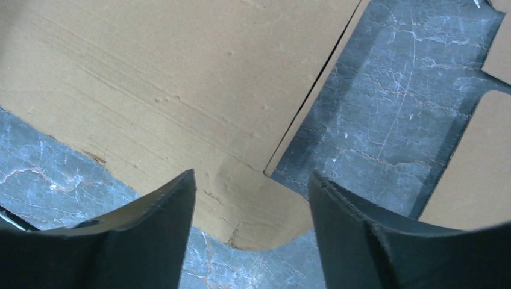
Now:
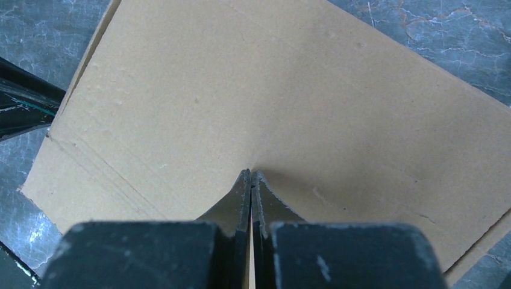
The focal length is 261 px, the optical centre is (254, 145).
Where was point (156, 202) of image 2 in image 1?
[170, 49]
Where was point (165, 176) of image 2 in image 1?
[180, 23]
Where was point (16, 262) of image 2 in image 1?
out of view
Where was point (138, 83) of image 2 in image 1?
out of view
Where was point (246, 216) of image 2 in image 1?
on the gripper
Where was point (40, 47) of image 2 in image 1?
out of view
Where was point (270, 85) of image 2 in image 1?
out of view
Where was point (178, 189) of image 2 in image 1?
[193, 34]
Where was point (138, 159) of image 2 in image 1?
[151, 11]
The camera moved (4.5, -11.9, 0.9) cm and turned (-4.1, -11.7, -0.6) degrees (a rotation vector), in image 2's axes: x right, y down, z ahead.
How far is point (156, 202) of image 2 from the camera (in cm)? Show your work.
In image 1: (170, 49)
Lens distortion: small
With the camera's turn undone = (170, 49) rotated by (4.1, 11.7, 0.6) degrees = (225, 31)
Shift in y = 31 - 202 = -171 px
Pixels from centre = 31 - 145 = -114 px
Depth = (focal length * move down - pixels from centre * move ahead) / shift = (261 * (-11.9) - (-114) * 0.9) / (-171) = (-3105.9 - (-102.6)) / (-171) = -3003.3 / (-171) = 17.6 cm
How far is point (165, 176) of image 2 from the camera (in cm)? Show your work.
In image 1: (180, 23)
Lens distortion: small
With the camera's turn undone = (180, 23) rotated by (4.1, 11.7, 0.6) degrees = (235, 4)
Shift in y = 4 - 176 = -172 px
Pixels from centre = 4 - 145 = -141 px
Depth = (focal length * move down - pixels from centre * move ahead) / shift = (261 * (-11.9) - (-141) * 0.9) / (-172) = (-3105.9 - (-126.9)) / (-172) = -2979 / (-172) = 17.3 cm
